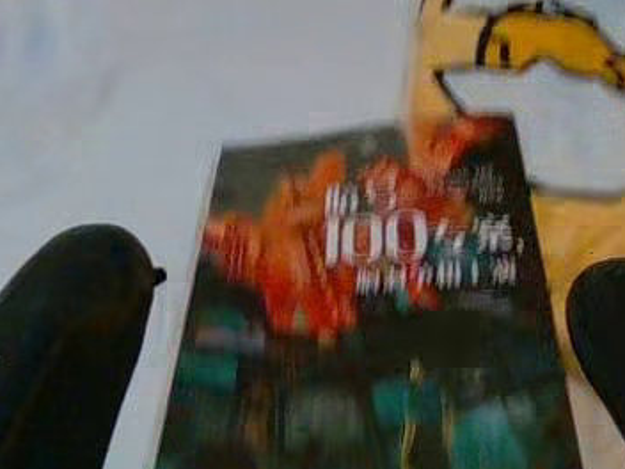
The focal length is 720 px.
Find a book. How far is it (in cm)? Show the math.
Location: (370, 421)
Opposite edges: (175, 380), (557, 351)
Apparent size = √((557 - 175)² + (380 - 351)²) = 383 px
Physical size ≈ 14.2 cm
Distance from the camera = focal length · physical size / apparent size = 720 · 14.2 / 383 = 26.7 cm
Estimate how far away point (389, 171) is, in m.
0.334
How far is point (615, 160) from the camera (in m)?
0.351
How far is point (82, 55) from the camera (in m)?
0.424
